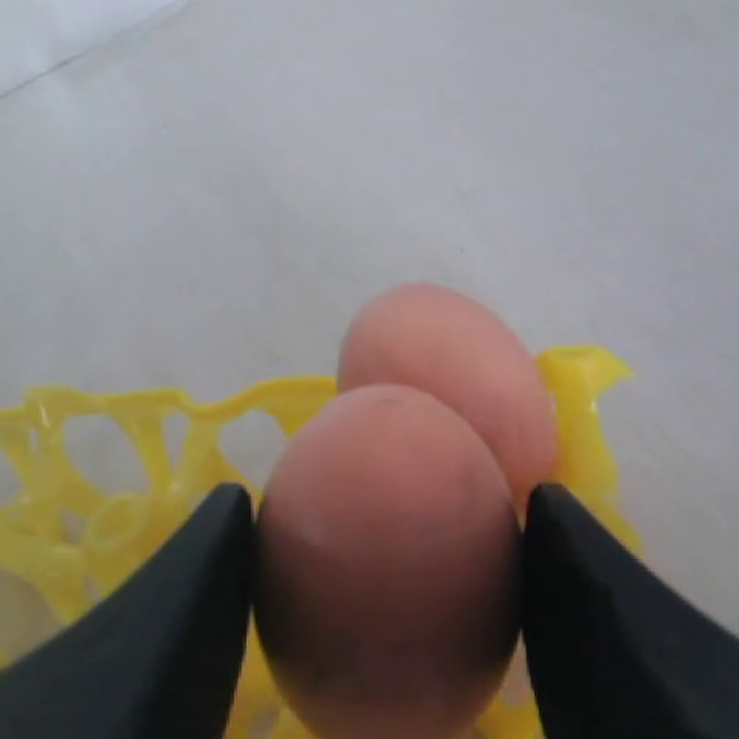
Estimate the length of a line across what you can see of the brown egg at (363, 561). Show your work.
True size ≈ 3.8 cm
Edges: (257, 561), (518, 561)
Size in the image = 518 − 257 = 261 px
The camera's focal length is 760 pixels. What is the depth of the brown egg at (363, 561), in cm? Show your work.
Distance = focal length × true size ÷ size in the image = 760 × 3.8 ÷ 261 = 11.1 cm
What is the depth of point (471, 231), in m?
0.290
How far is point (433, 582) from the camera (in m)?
0.102
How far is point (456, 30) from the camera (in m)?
0.440
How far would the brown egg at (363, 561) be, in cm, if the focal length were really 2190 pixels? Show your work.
Distance = focal length × true size ÷ size in the image = 2190 × 3.8 ÷ 261 = 31.9 cm
